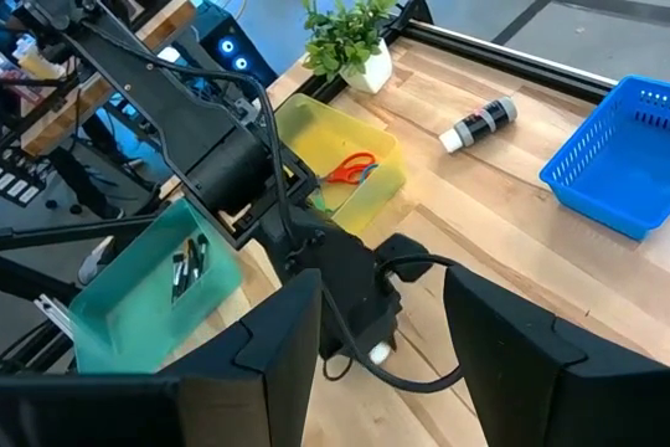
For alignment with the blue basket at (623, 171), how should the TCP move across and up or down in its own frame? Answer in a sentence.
It's 0.279 m right and 0.046 m down in the gripper's frame.

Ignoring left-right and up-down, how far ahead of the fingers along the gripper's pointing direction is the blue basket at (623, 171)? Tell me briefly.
The blue basket at (623, 171): 0.325 m.

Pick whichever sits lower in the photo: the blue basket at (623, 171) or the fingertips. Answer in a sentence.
In the photo, the fingertips appear lower than the blue basket at (623, 171).

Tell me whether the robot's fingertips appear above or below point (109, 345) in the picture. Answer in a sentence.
In the picture, the robot's fingertips are above point (109, 345).

